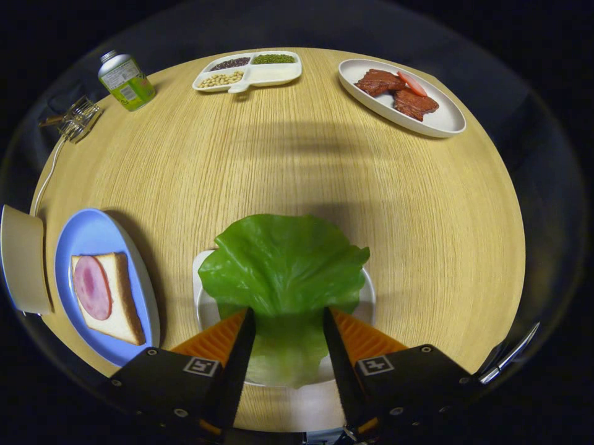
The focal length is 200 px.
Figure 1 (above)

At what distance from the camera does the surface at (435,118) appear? It's about 20.2 cm away.
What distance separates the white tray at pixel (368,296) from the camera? The white tray at pixel (368,296) sits about 14.5 cm away.
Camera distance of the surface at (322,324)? I'd estimate 13.3 cm.
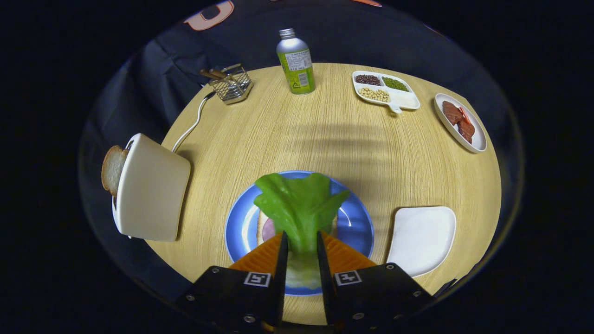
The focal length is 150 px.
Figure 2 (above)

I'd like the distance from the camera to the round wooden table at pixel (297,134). Roughly 27.5 cm from the viewpoint.
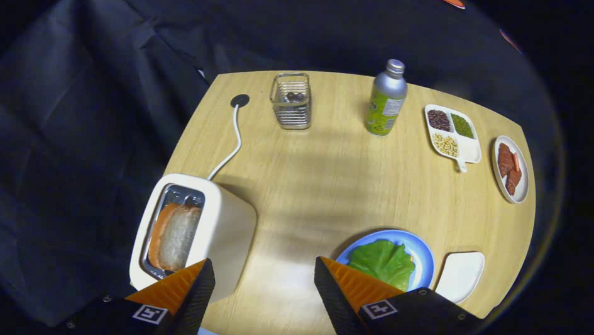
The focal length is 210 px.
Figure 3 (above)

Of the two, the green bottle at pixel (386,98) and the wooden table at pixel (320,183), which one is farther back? That would be the wooden table.
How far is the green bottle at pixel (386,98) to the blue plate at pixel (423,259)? 32.5 cm or so.
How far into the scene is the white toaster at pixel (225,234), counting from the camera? 24.8 cm, roughly.
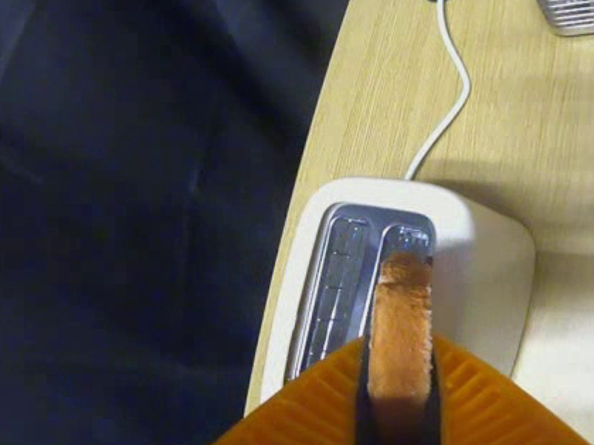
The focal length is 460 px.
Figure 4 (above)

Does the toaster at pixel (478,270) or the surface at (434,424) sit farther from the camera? That would be the toaster at pixel (478,270).
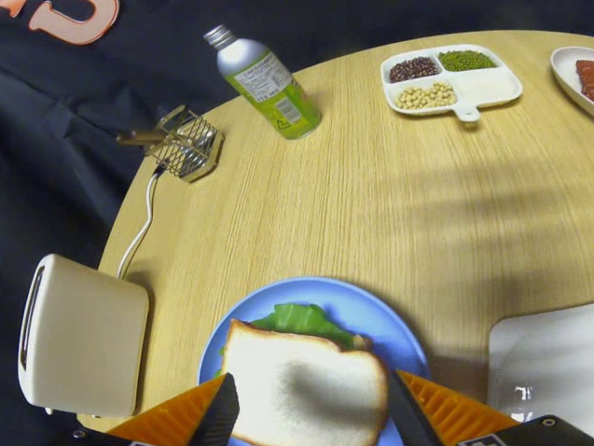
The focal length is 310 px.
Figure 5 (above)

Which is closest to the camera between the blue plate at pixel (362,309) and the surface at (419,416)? Going with the surface at (419,416).
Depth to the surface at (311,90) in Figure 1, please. Looks like 21.2 cm.
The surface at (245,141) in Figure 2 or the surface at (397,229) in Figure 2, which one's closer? Looks like the surface at (397,229) in Figure 2.
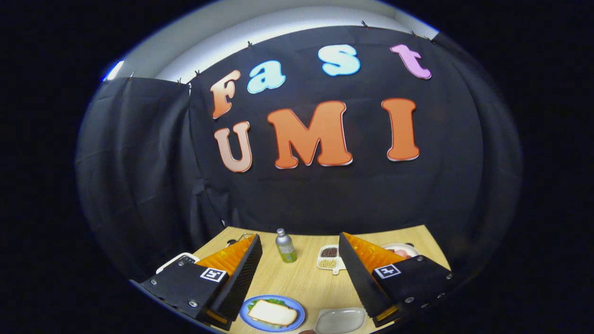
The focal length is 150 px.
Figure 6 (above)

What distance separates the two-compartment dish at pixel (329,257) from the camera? Around 49.7 cm.
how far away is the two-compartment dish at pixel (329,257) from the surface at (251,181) They're about 62.2 cm apart.
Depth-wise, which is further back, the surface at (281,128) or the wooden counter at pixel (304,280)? That would be the surface at (281,128).
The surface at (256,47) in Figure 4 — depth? It's 81.4 cm away.
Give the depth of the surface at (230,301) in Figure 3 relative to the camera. 30.4 cm.
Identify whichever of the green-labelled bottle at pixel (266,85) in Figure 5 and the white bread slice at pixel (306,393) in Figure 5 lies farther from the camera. The green-labelled bottle is farther.
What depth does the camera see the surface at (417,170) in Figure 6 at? 52.1 cm or so.
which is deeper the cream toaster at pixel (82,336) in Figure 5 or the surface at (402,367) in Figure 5 I'd go with the cream toaster at pixel (82,336) in Figure 5.
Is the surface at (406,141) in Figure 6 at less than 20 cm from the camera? No
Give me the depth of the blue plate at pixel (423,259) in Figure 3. The camera is 28.3 cm from the blue plate at pixel (423,259) in Figure 3.
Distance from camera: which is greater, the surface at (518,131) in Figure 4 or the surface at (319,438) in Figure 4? The surface at (518,131) in Figure 4 is the more distant one.
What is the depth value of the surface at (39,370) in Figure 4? Roughly 57.8 cm from the viewpoint.
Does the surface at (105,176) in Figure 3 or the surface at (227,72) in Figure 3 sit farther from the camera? The surface at (227,72) in Figure 3, by depth.
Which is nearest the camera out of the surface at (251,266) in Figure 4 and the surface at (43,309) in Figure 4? The surface at (43,309) in Figure 4 is nearer the lens.
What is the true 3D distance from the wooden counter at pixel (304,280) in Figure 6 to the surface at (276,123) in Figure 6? About 75.8 cm, straight-line.
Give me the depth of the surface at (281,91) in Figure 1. That's 21.2 cm.
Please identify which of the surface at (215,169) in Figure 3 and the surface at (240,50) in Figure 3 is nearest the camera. The surface at (215,169) in Figure 3 is closest.
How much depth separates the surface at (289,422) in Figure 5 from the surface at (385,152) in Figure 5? 12.9 cm, approximately.
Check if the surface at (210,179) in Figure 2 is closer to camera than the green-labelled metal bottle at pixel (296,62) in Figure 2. No
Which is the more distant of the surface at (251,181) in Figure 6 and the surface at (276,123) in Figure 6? The surface at (251,181) in Figure 6 lies farther out.
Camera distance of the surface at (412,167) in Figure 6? Roughly 52.7 cm.
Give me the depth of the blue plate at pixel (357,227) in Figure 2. Around 18.1 cm.
